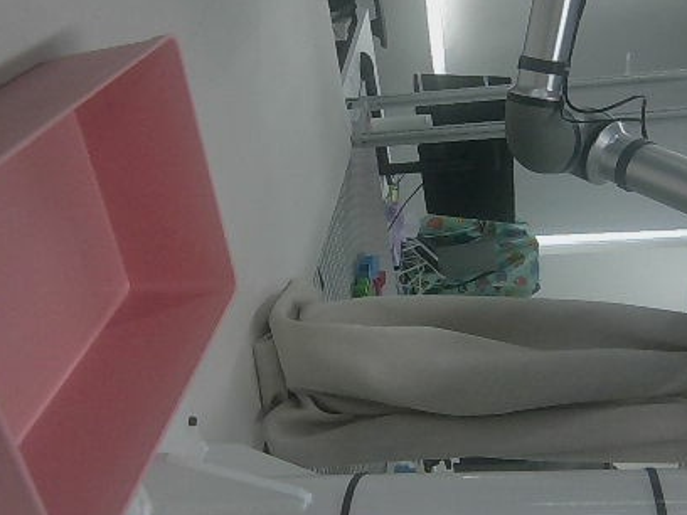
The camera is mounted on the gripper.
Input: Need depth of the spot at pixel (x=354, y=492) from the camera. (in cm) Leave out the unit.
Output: 69.1
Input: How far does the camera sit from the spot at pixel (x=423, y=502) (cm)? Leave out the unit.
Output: 67.1
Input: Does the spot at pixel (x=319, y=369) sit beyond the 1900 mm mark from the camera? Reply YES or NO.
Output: NO
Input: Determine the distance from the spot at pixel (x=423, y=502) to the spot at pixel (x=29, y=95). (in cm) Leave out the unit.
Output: 44.4
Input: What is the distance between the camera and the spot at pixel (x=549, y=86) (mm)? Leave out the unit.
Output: 1218
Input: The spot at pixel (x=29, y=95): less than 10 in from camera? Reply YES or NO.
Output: NO
